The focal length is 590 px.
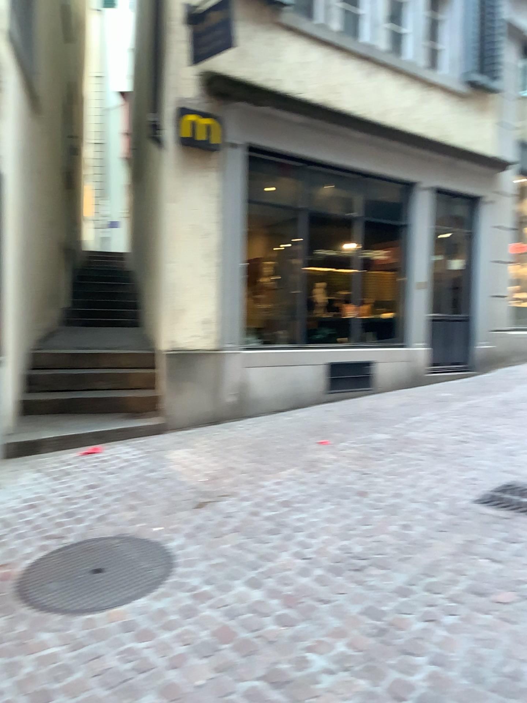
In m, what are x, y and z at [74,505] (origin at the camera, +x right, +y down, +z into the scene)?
(-1.14, 0.98, 3.54)

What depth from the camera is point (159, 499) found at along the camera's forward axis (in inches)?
142

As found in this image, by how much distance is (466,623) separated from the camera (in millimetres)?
2205

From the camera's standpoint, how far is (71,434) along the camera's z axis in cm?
487

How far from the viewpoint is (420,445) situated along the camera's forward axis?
4.57 metres

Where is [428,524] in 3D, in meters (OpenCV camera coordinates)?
(0.89, 0.97, 3.13)

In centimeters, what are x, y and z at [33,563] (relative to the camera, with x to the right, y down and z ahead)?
(-111, 106, 284)

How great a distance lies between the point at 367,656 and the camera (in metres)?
2.06

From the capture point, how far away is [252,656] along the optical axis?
6.90 ft

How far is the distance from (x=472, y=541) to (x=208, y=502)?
1505 mm

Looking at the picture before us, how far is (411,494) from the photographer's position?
3.57 metres

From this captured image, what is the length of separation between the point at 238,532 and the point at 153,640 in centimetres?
94

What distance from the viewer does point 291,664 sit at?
6.71 feet

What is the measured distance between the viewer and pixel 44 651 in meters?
2.17

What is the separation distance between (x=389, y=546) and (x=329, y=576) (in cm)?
43

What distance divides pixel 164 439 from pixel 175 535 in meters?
1.85

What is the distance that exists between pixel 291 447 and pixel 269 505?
3.83 ft
